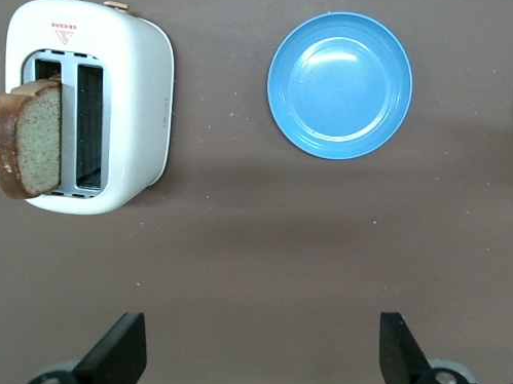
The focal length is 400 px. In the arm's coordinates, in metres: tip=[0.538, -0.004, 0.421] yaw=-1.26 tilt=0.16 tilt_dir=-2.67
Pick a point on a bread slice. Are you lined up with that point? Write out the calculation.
Bread slice: at (26, 119)
Where the gripper would land: (274, 141)
Error right in the picture ~ -0.214 m
Error up in the picture ~ 0.063 m
Picture right, in the arm's axes = (cos(yaw), sin(yaw)) = (cos(-1.26), sin(-1.26)) = (0.306, -0.952)
Picture up, in the arm's axes = (-sin(yaw), cos(yaw)) = (0.952, 0.306)
Move = error right * picture right + error up * picture up = -0.214 * (0.306, -0.952) + 0.063 * (0.952, 0.306) = (-0.006, 0.223) m
New position = tip + move = (0.538, -0.004) + (-0.006, 0.223) = (0.532, 0.219) m
Distance to move = sqrt((-0.006)**2 + 0.223**2) = 0.223 m
Lined up (within 0.02 m)? 0.223 >= 0.02, so no
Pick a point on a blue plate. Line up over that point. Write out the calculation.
Blue plate: at (339, 78)
Where the gripper would land: (274, 141)
Error right in the picture ~ 0.094 m
Error up in the picture ~ 0.089 m
Picture right, in the arm's axes = (cos(yaw), sin(yaw)) = (cos(-1.26), sin(-1.26)) = (0.306, -0.952)
Picture up, in the arm's axes = (-sin(yaw), cos(yaw)) = (0.952, 0.306)
Move = error right * picture right + error up * picture up = 0.094 * (0.306, -0.952) + 0.089 * (0.952, 0.306) = (0.113, -0.062) m
New position = tip + move = (0.538, -0.004) + (0.113, -0.062) = (0.651, -0.066) m
Distance to move = sqrt(0.113**2 + (-0.062)**2) = 0.129 m
Lined up already (within 0.02 m)? 0.129 >= 0.02, so no
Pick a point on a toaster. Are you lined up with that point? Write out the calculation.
Toaster: at (111, 55)
Where the gripper would land: (274, 141)
Error right in the picture ~ -0.158 m
Error up in the picture ~ 0.118 m
Picture right, in the arm's axes = (cos(yaw), sin(yaw)) = (cos(-1.26), sin(-1.26)) = (0.306, -0.952)
Picture up, in the arm's axes = (-sin(yaw), cos(yaw)) = (0.952, 0.306)
Move = error right * picture right + error up * picture up = -0.158 * (0.306, -0.952) + 0.118 * (0.952, 0.306) = (0.064, 0.187) m
New position = tip + move = (0.538, -0.004) + (0.064, 0.187) = (0.602, 0.183) m
Distance to move = sqrt(0.064**2 + 0.187**2) = 0.198 m
Lined up (within 0.02 m)? 0.198 >= 0.02, so no
